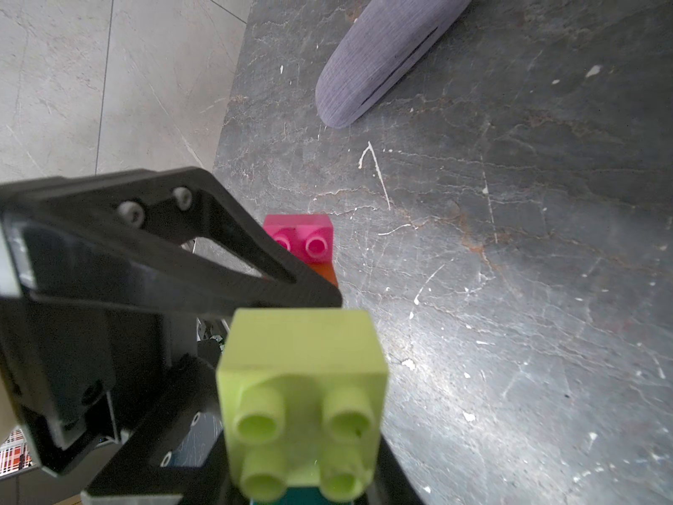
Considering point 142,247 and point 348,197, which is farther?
point 348,197

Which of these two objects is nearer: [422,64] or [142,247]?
[142,247]

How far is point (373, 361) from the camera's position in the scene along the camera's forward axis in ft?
0.206

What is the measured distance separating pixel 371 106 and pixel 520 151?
0.138 metres

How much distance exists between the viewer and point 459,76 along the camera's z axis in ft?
0.753

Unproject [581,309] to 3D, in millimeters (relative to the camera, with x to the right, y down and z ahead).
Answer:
(141, 31, 182)

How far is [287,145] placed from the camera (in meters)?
0.373

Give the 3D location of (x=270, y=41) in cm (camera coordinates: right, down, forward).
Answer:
(-9.9, -28.8, 40.7)

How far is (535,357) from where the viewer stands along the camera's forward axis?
0.195 m

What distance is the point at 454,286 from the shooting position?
0.749 ft

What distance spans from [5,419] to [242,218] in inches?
3.97

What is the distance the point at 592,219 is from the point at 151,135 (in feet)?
2.065

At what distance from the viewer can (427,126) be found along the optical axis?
0.245m

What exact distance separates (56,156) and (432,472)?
0.681m

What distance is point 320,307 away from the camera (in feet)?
0.273

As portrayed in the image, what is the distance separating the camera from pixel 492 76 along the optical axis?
0.215 m

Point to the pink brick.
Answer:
(300, 240)

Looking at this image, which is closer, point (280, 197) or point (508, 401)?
point (508, 401)
